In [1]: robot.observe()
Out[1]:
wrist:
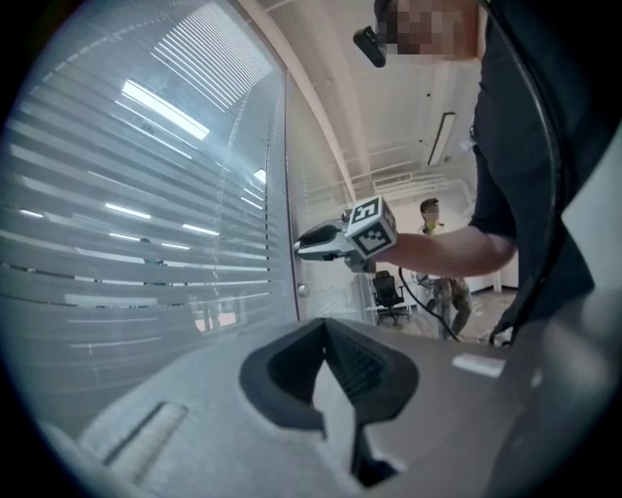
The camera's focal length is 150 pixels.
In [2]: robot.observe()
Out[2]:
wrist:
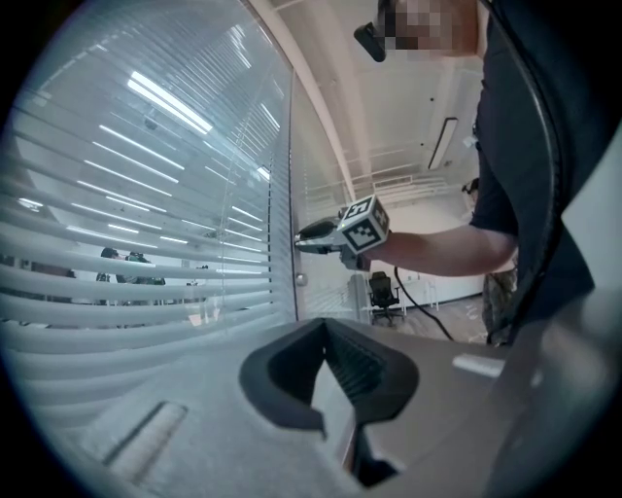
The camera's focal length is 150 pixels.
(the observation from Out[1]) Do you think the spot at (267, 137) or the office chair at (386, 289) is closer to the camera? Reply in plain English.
The spot at (267, 137) is in front.
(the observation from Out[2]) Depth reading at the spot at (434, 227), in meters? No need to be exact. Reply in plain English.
It's 2.8m away.
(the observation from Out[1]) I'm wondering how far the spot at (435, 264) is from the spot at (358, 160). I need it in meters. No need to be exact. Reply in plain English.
3.1m
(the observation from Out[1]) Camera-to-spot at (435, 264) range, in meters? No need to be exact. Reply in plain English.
Roughly 0.2m.
